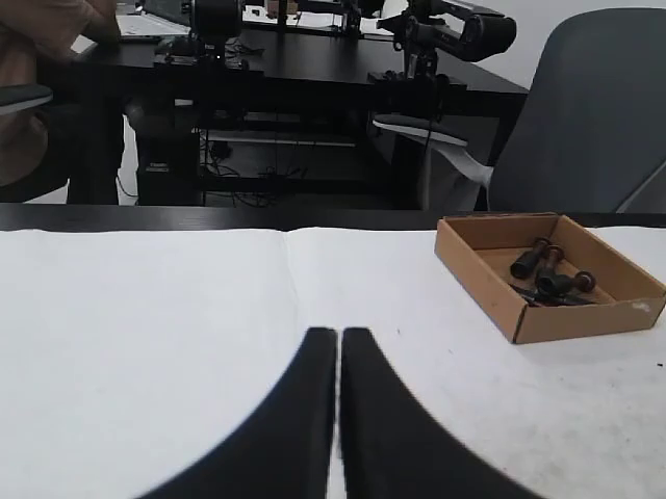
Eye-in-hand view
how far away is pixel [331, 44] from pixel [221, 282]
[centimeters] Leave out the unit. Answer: 154.3
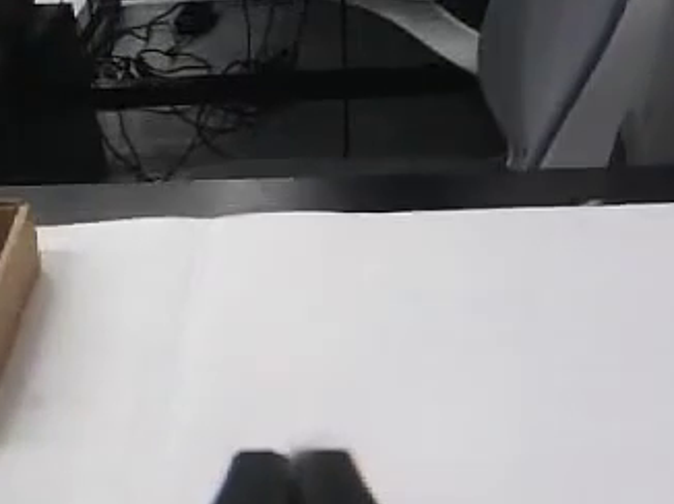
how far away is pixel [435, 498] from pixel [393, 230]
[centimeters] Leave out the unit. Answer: 20.0
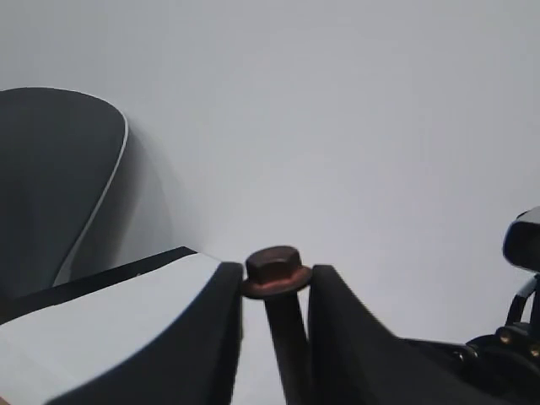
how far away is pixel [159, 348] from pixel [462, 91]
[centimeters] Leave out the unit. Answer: 56.8
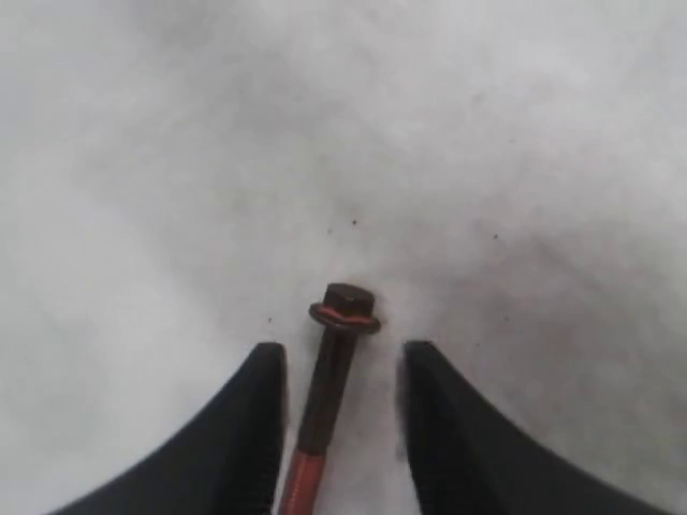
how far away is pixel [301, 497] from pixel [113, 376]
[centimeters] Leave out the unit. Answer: 6.8
